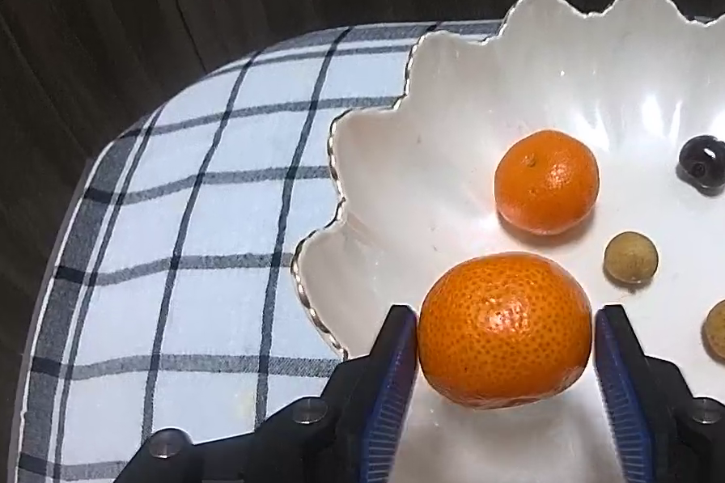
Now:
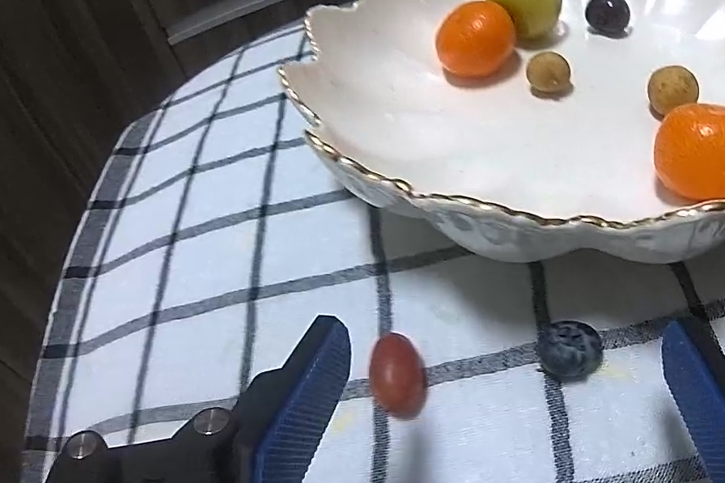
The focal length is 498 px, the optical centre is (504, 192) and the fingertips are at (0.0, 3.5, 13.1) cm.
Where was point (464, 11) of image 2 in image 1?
[539, 149]
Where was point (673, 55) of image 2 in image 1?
out of view
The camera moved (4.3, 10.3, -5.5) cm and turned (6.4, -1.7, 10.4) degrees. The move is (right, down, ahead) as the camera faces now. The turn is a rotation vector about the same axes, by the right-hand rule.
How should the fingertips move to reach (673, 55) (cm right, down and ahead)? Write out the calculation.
Same point in image 1: out of view, so can't triangulate
Depth ≈ 27.3 cm
Right of the camera ≈ 9.9 cm
Down from the camera ≈ -8.1 cm
Offset = (right, down, depth) - fingertips = (9.9, -8.1, 27.3) - (0.0, 3.5, 13.1) = (9.9, -11.6, 14.2) cm
Would closing now pinch that exact spot? no
